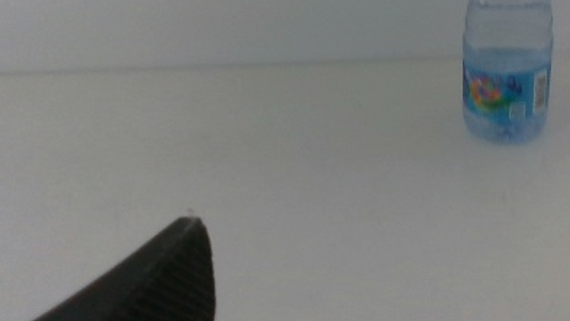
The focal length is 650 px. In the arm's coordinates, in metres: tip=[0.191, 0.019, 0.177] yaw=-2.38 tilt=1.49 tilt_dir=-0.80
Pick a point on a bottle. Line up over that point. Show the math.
Bottle: pixel (508, 21)
Going straight down, the gripper lands: below the picture
Gap right in the picture ≈ 0.082 m
Gap up in the picture ≈ 0.348 m
Picture right, in the arm's axes = (cos(yaw), sin(yaw)) = (cos(-2.38), sin(-2.38)) = (-0.724, -0.690)
Picture up, in the arm's axes = (-sin(yaw), cos(yaw)) = (0.690, -0.724)
Move = gap right × picture right + gap up × picture up = 0.082 × (-0.724, -0.690) + 0.348 × (0.690, -0.724) = (0.181, -0.309) m
Target = tip + move = (0.191, 0.019) + (0.181, -0.309) = (0.372, -0.290) m
Length of the move = √(0.181² + (-0.309)²) = 0.358 m
Already lined up (within 0.02 m)? 0.358 ≥ 0.02, so no
